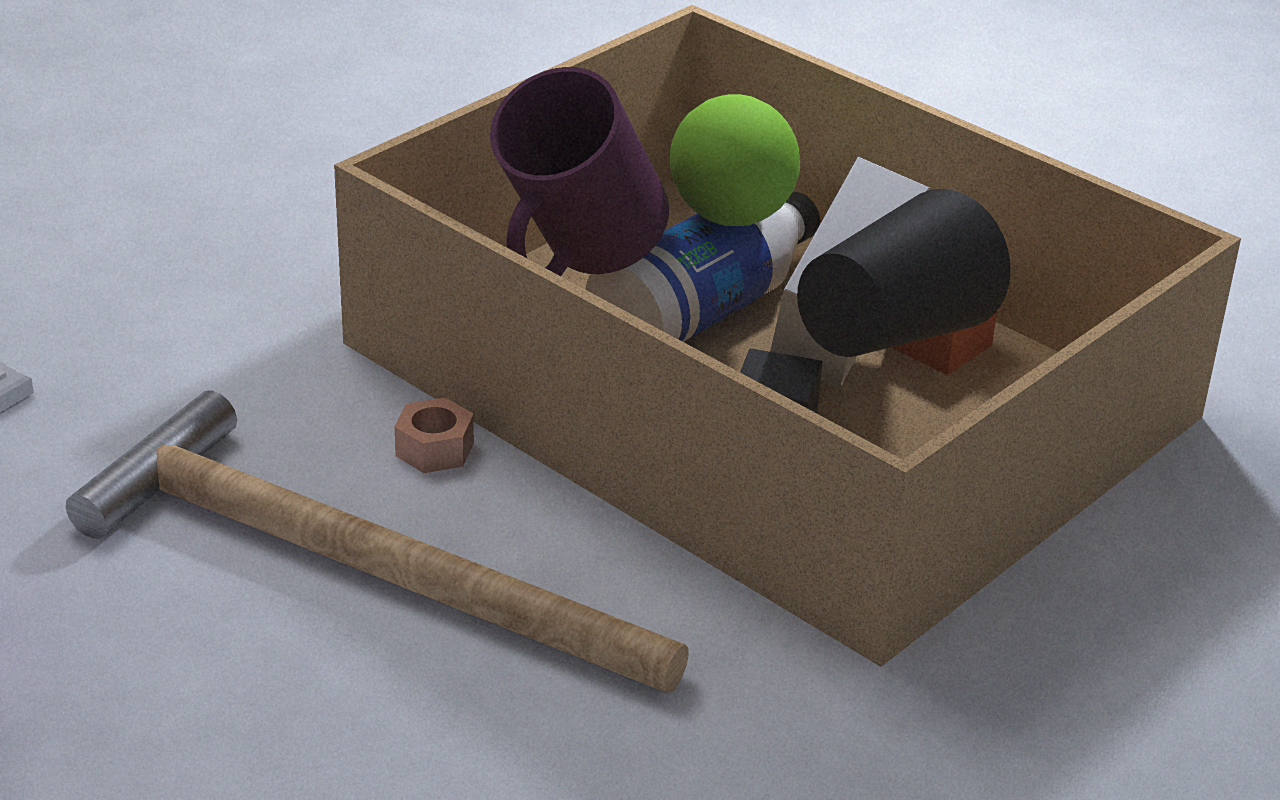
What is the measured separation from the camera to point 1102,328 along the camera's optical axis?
1.151 metres

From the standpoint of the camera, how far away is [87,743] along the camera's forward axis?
3.454ft

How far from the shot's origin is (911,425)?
50.28 inches

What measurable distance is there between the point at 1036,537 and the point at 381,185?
40.3 cm

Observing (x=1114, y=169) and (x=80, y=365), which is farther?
(x=1114, y=169)

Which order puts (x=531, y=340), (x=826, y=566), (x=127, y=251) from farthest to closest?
(x=127, y=251), (x=531, y=340), (x=826, y=566)

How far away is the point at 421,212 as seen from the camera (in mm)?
1223

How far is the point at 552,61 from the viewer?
1.637 metres

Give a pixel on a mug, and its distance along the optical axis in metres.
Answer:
[590, 197], 1.226 metres

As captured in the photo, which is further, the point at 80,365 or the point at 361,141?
the point at 361,141

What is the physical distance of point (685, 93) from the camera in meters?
1.468

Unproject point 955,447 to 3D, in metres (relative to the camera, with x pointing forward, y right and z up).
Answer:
(1.073, 0.150, -0.023)

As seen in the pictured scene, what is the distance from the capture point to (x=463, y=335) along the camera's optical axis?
124.3 centimetres

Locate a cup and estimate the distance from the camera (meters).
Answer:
[907, 276], 1.137 meters

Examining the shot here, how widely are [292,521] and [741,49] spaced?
45.4 cm

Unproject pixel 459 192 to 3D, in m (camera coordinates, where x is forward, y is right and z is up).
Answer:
(1.341, -0.107, 0.123)

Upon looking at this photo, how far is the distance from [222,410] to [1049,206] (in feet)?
1.584

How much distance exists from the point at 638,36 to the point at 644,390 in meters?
0.336

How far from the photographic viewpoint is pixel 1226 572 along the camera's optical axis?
1184 mm
